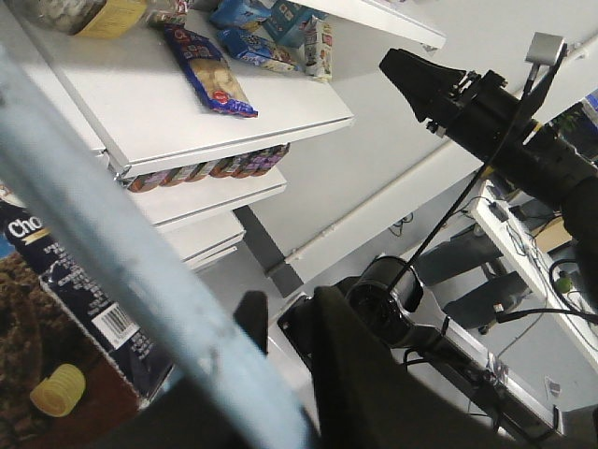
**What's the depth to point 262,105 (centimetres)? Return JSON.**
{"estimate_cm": 100}

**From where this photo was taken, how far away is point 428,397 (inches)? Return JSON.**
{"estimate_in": 3}

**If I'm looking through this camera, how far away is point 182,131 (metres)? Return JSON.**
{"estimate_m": 0.76}

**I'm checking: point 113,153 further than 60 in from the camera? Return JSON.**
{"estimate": false}

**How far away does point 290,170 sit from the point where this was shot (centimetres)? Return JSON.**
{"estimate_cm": 162}

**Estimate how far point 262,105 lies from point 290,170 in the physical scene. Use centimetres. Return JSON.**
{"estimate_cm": 63}

